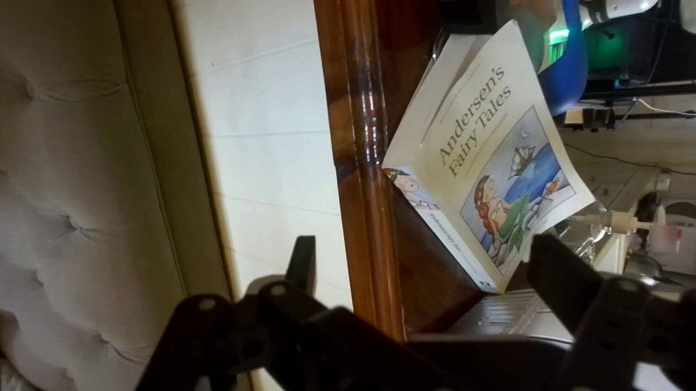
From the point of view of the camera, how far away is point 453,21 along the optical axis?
0.265m

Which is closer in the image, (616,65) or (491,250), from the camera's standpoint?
(491,250)

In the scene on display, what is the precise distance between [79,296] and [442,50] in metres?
0.495

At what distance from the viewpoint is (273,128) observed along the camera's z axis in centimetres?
43.3

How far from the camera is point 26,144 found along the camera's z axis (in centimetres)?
43.4

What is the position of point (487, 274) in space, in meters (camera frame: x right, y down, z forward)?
(0.113, 0.063, 0.332)

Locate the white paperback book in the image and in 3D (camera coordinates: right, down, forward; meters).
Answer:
[483, 158], at (0.097, -0.029, 0.291)

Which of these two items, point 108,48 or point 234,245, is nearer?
point 108,48

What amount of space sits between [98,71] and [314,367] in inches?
17.74

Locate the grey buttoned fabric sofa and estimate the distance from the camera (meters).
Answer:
[76, 206], 0.442 meters

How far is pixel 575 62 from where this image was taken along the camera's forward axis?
35.0cm

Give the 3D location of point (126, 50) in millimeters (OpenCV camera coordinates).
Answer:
(-250, -165, 444)

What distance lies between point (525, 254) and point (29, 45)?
1.746 ft

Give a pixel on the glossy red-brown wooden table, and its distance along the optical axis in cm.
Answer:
(374,245), 27.3 cm

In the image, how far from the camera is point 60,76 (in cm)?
41.0

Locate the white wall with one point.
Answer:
(267,136)

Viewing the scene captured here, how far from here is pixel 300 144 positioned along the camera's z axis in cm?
40.9

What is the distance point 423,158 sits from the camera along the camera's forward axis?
0.805ft

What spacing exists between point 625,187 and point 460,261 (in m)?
2.232

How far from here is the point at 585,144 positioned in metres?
2.436

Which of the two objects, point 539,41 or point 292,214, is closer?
point 539,41
